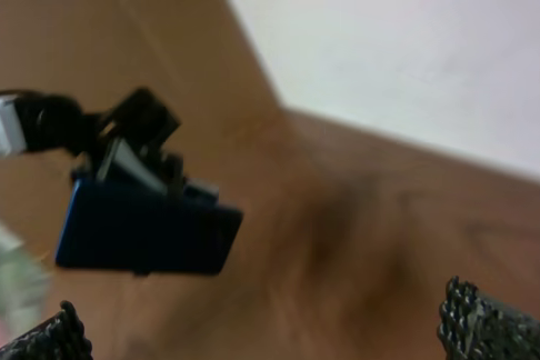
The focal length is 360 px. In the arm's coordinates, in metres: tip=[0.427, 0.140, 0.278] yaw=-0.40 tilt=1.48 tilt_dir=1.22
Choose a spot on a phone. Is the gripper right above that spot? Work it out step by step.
Phone: at (146, 238)
Going straight down, the gripper lands: below the picture
Offset right in the picture ≈ -0.126 m
Offset up in the picture ≈ 0.181 m
Picture right, in the arm's axes = (cos(yaw), sin(yaw)) = (cos(-0.40), sin(-0.40)) = (0.921, -0.389)
Picture up, in the arm's axes = (-sin(yaw), cos(yaw)) = (0.389, 0.921)
Move = offset right × picture right + offset up × picture up = -0.126 × (0.921, -0.389) + 0.181 × (0.389, 0.921) = (-0.046, 0.216) m
New position = tip + move = (0.427, 0.140) + (-0.046, 0.216) = (0.381, 0.356) m
Length of the move = √((-0.046)² + 0.216²) = 0.221 m
Lined up (within 0.02 m)? 0.221 ≥ 0.02, so no
